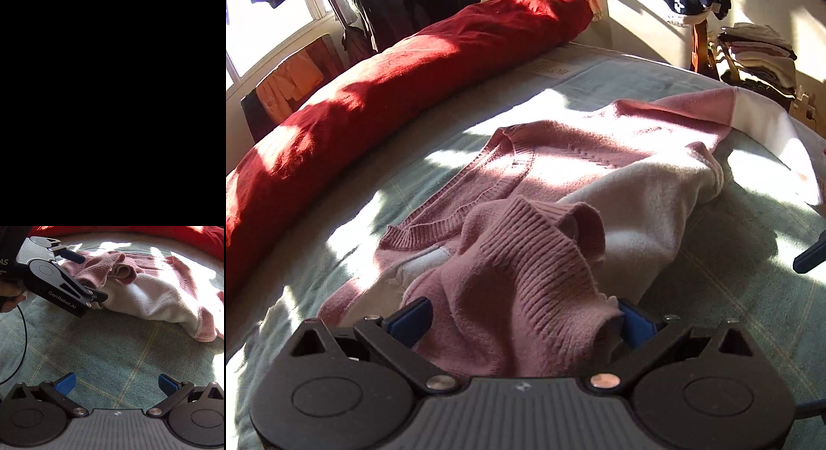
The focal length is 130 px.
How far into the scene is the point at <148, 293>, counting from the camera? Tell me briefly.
Close to 8.6 inches.
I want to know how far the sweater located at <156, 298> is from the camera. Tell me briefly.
That's 8.3 inches.
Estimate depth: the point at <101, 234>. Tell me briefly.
It's about 19.7 inches away.
